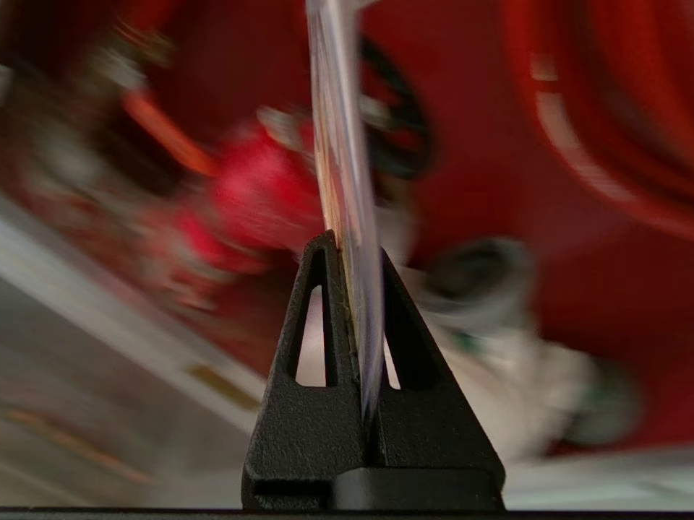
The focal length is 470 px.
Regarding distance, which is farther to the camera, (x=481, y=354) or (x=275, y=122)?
(x=481, y=354)

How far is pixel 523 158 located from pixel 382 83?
144 millimetres

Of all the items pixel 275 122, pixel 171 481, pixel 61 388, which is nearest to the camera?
pixel 275 122

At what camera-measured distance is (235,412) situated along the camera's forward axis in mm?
494

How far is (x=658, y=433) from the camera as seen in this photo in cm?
50.0

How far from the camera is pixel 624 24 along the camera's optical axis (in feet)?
0.787

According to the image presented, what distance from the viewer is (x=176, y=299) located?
43.1 cm

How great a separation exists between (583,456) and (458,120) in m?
0.349

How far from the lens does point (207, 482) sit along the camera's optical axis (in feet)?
2.303

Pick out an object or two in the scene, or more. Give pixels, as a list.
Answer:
- card [343, 129]

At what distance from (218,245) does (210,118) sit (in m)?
0.126

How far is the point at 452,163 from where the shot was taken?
1.418 feet

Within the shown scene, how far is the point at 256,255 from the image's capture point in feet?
1.367

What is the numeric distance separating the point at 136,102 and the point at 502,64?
10.67 inches

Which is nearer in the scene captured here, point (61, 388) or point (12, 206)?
point (12, 206)

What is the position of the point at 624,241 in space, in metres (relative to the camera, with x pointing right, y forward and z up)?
(0.260, 0.463, 0.017)

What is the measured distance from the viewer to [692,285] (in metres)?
0.486

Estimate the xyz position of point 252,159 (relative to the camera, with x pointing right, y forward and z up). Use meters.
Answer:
(-0.069, 0.336, 0.073)
